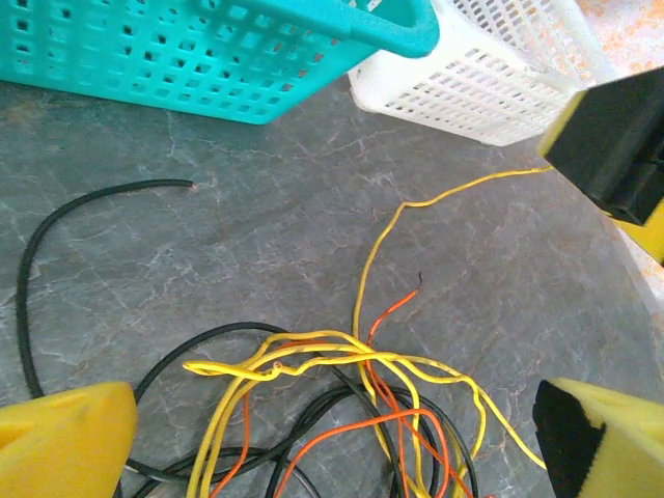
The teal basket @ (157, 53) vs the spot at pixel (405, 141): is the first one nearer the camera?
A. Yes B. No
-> A.
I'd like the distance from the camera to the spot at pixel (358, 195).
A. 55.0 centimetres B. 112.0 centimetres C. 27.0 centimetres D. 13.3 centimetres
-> C.
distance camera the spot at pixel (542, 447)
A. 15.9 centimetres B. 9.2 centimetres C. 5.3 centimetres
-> B.
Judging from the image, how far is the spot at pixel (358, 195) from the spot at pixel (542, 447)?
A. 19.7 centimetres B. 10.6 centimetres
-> A.
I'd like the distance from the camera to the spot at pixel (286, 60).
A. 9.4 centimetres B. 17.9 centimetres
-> B.
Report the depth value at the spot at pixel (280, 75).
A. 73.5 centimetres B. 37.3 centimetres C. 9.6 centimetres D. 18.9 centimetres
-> D.
